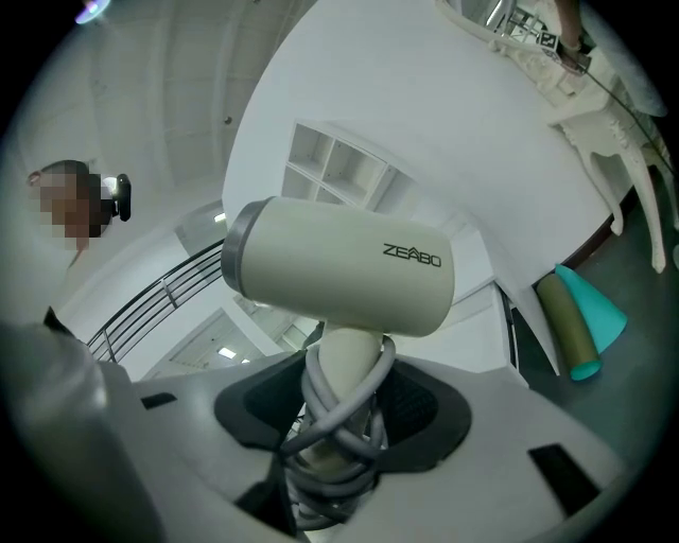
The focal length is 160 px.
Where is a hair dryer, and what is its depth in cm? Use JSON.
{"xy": [341, 265], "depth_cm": 7.6}
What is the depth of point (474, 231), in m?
0.608
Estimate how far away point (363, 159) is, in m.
0.898
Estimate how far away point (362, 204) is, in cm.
83.8
